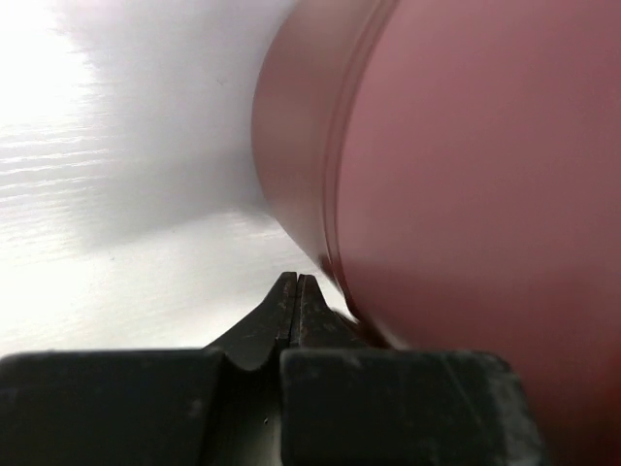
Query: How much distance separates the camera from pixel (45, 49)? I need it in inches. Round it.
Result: About 5 in.
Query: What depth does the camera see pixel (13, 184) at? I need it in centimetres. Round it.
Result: About 14 cm.
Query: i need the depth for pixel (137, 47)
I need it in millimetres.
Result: About 144 mm.
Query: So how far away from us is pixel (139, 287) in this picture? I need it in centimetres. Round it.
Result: About 18 cm.
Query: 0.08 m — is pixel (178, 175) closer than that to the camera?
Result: No.
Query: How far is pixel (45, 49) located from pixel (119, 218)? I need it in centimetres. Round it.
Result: About 7 cm.
